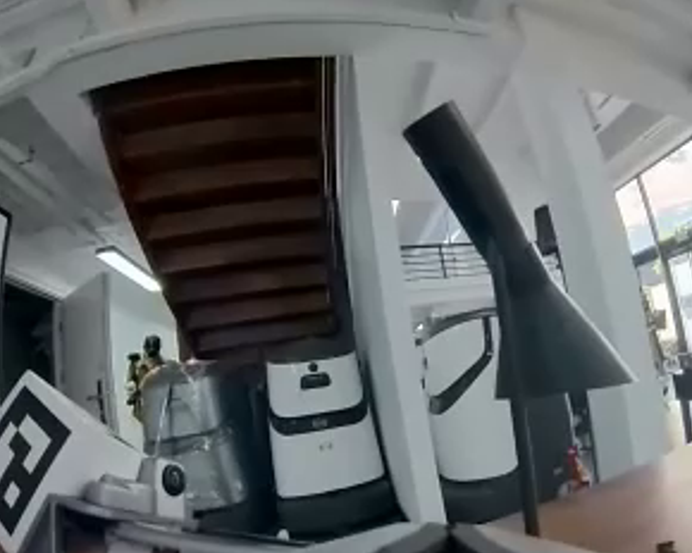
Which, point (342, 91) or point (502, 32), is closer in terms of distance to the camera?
point (502, 32)

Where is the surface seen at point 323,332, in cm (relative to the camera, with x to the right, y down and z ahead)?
(-20.4, 48.0, 317.8)

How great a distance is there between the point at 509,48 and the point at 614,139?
600.2cm

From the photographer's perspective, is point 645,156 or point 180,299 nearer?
point 180,299

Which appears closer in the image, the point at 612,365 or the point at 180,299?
the point at 612,365

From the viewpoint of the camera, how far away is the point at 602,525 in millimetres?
425

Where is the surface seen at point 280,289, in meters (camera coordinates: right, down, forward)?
(-0.502, 0.095, 2.865)

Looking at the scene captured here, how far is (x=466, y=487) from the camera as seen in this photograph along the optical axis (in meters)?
1.397

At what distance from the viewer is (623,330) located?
3.777 feet

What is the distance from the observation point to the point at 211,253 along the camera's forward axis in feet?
8.627

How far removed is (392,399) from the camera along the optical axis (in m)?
1.419

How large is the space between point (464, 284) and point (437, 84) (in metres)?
3.879

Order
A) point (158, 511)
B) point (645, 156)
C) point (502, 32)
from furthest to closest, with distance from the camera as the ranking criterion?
point (645, 156) > point (502, 32) > point (158, 511)

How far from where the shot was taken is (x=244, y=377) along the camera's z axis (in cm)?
247.5

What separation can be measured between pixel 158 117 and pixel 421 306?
5.985 meters

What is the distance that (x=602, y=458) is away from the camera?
1166mm

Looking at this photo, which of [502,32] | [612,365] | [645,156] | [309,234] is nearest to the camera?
[612,365]

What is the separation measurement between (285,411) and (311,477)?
38.4 cm

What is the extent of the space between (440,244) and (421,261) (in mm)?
590

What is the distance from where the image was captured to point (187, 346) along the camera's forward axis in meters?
3.072

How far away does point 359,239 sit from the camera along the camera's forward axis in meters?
1.873

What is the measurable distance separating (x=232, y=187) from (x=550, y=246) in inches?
78.27

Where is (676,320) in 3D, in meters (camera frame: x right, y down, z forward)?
(6.135, 0.584, 4.954)
